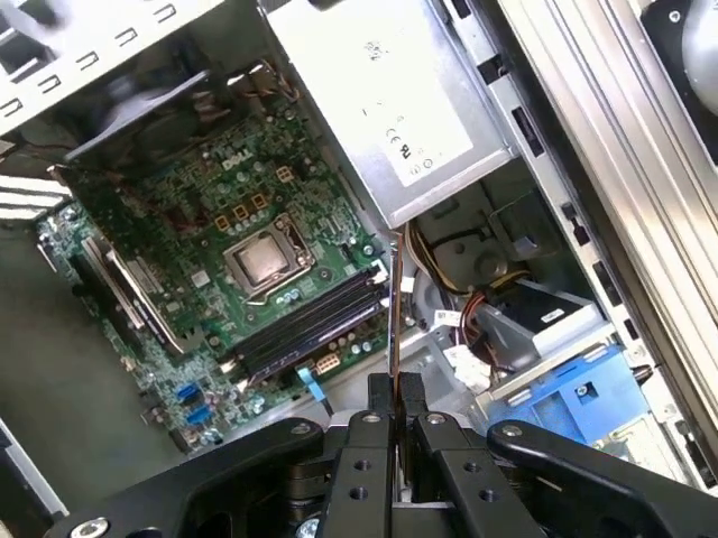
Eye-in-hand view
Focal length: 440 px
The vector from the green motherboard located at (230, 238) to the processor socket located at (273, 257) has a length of 0.04 m.
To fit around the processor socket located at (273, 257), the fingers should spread 0.07 m.
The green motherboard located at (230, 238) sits 0.38 m from the camera.
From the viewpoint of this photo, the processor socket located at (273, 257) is 0.38 m away.
